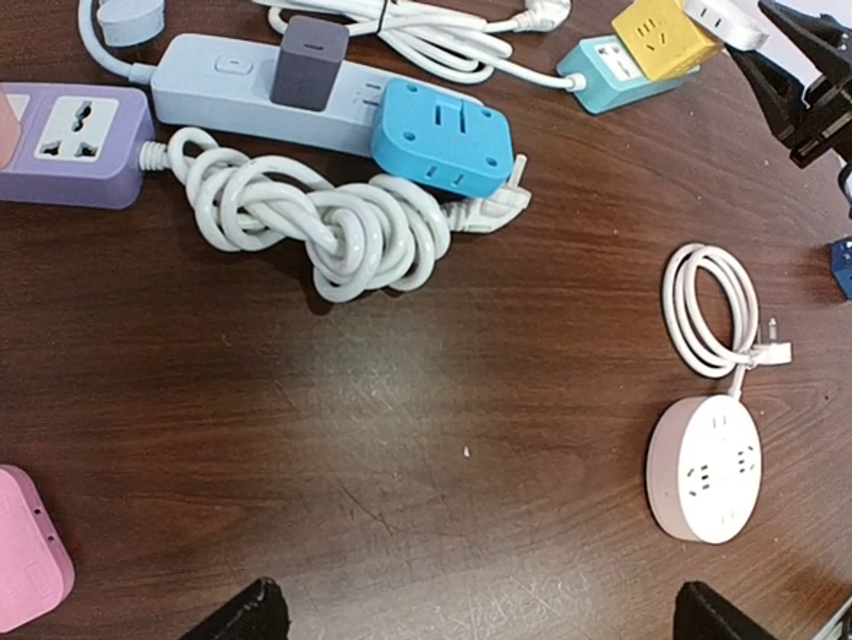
Query: Seen from the camera, does reaching the blue square adapter from its right put the hand between the grey plug and the blue square adapter?
a) no
b) yes
Result: a
Query: Suppose the image is mirrored across its vertical midline. Is the light blue power strip then right or left of centre?
a) right
b) left
Result: a
Query: If a grayscale depth render shows close things white and distant things black, which would be whiter, the round white socket near (705, 466) or the grey plug?
a) the round white socket
b) the grey plug
Result: b
Query: If someone denied that the round white socket near (705, 466) is farther from the camera than the purple socket near (73, 142), would they be right or wrong?
a) wrong
b) right
Result: a
Query: Want the purple socket near (73, 142) farther from the image centre? Push it from which side, left or right?
a) left
b) right
Result: b
Query: If the purple socket near (73, 142) tows the light blue power strip behind it, which way is the pair heading in the image, right or left?
a) right
b) left
Result: b
